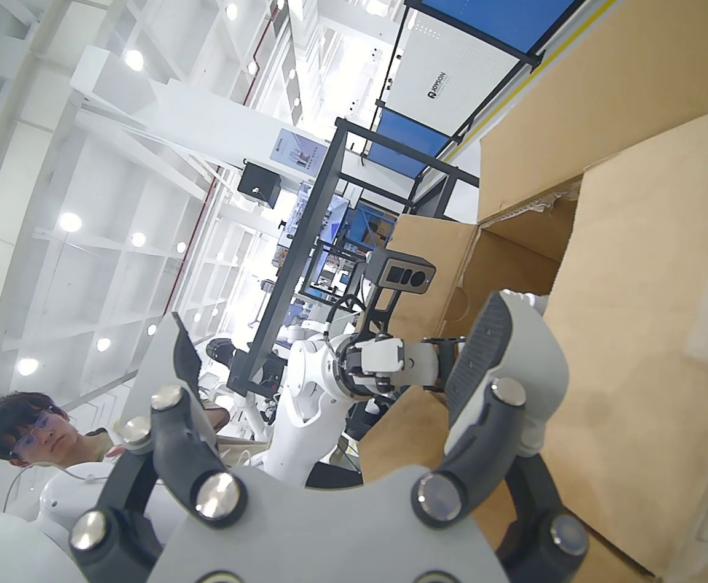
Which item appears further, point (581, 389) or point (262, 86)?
point (262, 86)

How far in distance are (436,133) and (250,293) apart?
13.919ft

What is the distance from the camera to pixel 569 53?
25.0 centimetres

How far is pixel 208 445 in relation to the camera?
2.80 inches

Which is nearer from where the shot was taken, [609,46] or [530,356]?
[530,356]

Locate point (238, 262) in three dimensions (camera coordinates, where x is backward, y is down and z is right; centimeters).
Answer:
(-566.2, -46.9, -227.1)

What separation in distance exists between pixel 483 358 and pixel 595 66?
0.292 m

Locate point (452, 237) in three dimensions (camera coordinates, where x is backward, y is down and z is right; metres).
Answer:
(-0.425, -0.070, 0.139)

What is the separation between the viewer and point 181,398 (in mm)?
74

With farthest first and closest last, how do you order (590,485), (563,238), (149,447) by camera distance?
(563,238)
(590,485)
(149,447)

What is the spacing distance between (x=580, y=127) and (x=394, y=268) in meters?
0.202

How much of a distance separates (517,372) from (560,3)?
2.737 m

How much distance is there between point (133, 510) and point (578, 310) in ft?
0.804

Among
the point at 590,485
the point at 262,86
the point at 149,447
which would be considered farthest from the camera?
the point at 262,86

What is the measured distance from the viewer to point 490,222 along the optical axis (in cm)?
38.9

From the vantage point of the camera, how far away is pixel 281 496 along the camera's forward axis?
0.059m

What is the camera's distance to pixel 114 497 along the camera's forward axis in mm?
64

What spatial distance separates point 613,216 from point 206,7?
562.1 cm

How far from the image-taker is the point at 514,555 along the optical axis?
0.066m

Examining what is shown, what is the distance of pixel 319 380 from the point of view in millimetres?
341

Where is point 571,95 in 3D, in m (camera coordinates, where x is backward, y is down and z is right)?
(-0.248, -0.172, 0.192)

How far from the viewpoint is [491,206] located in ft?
1.228
